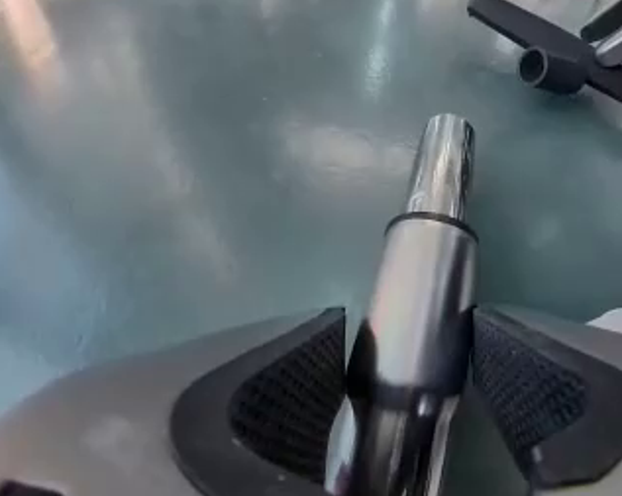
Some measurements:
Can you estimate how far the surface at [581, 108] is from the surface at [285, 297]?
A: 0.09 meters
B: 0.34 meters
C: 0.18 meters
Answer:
B
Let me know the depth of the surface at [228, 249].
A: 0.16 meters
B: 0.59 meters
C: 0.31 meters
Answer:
A
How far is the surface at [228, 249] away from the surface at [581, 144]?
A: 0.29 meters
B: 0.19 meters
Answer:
A
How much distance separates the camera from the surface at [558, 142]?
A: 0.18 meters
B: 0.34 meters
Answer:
A
